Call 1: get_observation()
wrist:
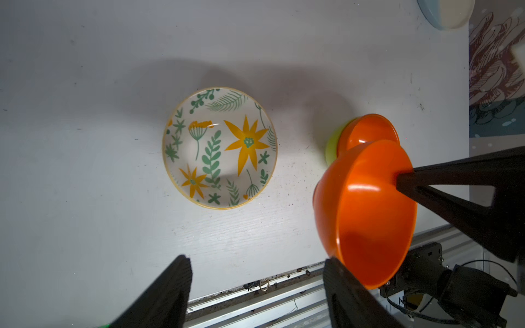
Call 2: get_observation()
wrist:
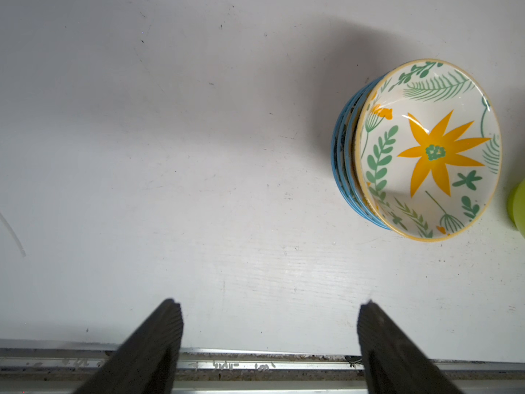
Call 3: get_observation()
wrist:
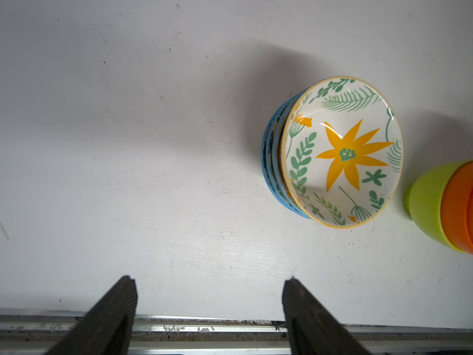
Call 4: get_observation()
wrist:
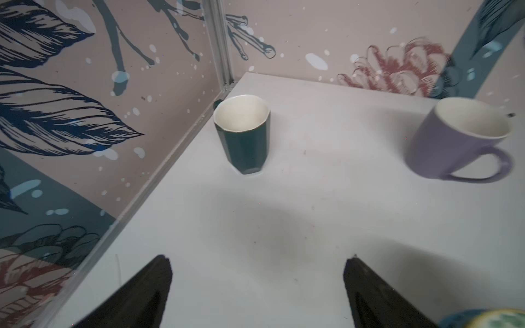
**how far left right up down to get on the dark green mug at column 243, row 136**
left: 2.3 cm / up: 0.2 cm

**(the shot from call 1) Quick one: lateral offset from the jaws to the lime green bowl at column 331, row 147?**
right: 11.9 cm

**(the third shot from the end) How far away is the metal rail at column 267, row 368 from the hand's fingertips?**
approx. 22.1 cm

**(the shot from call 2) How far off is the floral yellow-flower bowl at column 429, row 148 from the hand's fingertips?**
approx. 20.1 cm

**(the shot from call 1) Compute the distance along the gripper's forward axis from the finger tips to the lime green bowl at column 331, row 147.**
approx. 21.9 cm

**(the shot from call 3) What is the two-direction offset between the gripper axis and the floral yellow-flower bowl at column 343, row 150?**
right: 14.2 cm / up: 1.2 cm

